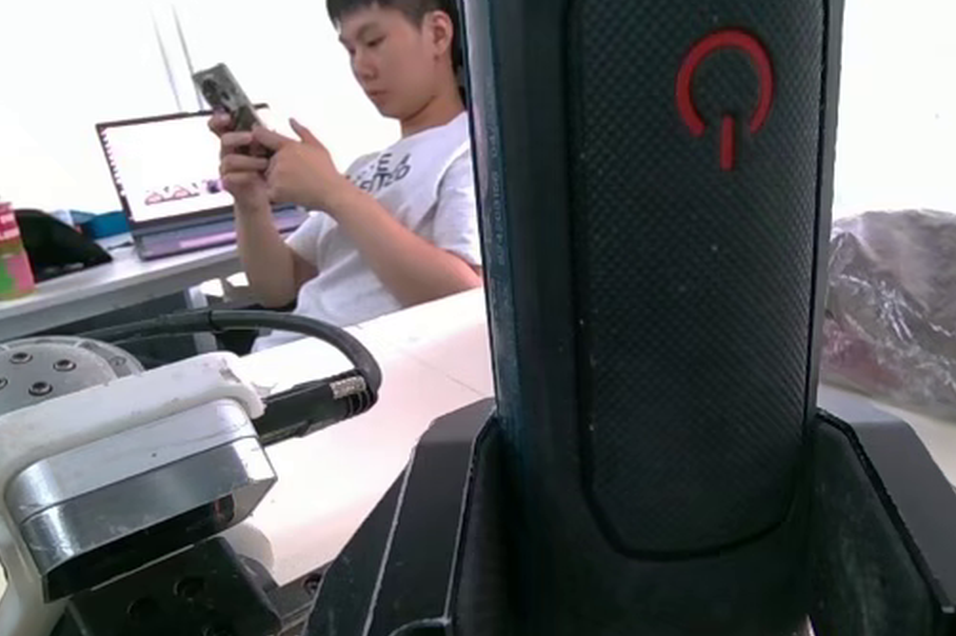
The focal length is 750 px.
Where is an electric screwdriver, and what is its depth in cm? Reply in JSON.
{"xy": [654, 80], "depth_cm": 6.1}
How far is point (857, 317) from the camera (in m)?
0.467
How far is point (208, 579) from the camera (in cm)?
16.7
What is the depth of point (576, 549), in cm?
7.7
